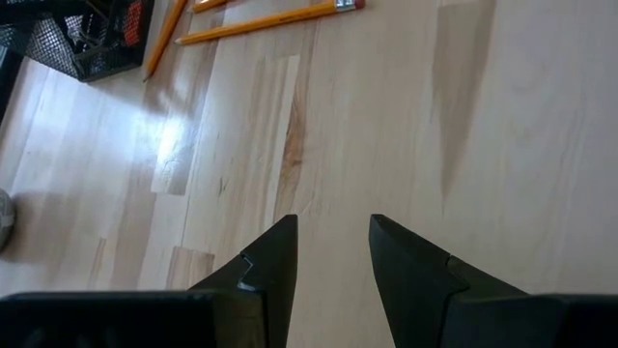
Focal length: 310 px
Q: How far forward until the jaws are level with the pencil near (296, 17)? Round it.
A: around 0.16 metres
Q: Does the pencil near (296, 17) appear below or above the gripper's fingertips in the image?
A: above
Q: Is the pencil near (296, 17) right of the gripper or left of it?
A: left
